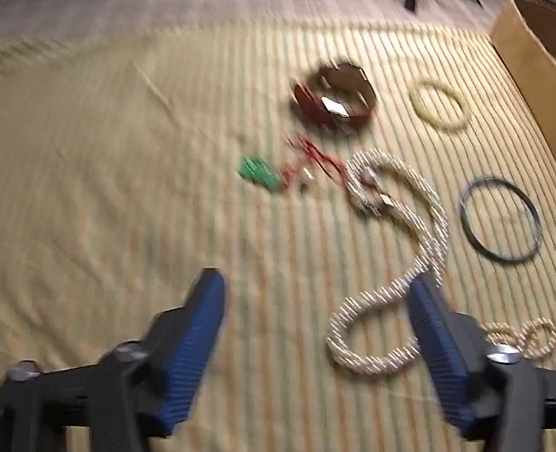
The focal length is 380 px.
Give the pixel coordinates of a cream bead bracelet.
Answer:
(439,106)

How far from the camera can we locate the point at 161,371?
0.244ft

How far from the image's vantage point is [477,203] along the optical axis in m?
0.24

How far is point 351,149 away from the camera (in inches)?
10.25

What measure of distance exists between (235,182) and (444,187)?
0.472ft

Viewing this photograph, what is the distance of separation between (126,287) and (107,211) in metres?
0.05

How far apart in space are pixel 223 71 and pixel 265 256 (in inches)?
6.35

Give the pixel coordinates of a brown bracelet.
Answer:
(334, 100)

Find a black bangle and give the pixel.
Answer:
(499, 221)

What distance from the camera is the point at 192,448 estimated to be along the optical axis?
0.544ft

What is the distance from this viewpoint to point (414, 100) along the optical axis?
28.8 centimetres

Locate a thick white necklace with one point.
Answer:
(433, 224)

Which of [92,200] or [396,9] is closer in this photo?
[92,200]

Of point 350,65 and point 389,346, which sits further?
point 350,65

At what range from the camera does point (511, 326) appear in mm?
204

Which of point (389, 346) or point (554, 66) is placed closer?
point (389, 346)

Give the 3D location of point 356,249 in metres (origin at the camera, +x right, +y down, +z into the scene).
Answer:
(0.046, 0.015, 0.225)

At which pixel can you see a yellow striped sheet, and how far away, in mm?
(64, 224), 214 mm

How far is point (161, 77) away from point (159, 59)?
0.083 feet

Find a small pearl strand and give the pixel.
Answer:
[529,339]

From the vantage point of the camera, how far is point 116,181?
9.11 inches

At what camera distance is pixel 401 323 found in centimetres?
20.5

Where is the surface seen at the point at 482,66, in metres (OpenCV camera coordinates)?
(0.208, -0.160, 0.326)
